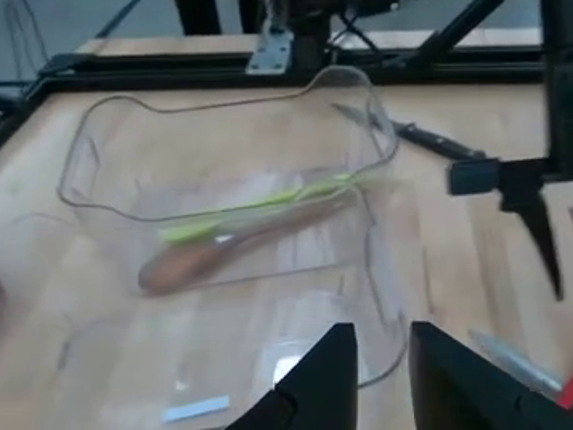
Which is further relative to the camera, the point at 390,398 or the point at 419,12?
the point at 419,12

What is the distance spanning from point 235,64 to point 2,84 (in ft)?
8.691

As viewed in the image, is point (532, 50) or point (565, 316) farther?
point (532, 50)

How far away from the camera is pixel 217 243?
0.476m

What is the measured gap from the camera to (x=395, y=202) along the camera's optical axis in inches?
19.80

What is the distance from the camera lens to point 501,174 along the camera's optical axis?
311 millimetres

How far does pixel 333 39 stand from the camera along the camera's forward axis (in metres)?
0.738

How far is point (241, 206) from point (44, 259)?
18.7 centimetres

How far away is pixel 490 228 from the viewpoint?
18.15 inches

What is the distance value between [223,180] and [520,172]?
326mm

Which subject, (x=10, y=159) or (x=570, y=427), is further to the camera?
(x=10, y=159)

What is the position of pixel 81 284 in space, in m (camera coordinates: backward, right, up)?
(-0.462, -0.177, -0.061)

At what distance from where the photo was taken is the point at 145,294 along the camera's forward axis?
1.463 ft

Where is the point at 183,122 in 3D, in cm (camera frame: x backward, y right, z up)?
(-66.1, -12.5, 11.3)

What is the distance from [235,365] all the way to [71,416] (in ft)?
0.383

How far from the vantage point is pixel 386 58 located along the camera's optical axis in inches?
27.54

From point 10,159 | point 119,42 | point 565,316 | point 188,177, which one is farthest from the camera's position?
point 119,42

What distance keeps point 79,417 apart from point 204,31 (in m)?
0.857

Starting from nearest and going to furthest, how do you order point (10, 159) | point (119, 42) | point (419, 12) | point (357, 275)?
point (357, 275) → point (10, 159) → point (119, 42) → point (419, 12)

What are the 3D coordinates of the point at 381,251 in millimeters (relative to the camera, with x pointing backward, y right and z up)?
(-454, 84, -32)

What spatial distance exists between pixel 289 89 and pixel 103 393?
46.0cm

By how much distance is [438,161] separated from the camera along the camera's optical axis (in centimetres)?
54.9

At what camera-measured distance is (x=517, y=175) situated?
0.309 metres
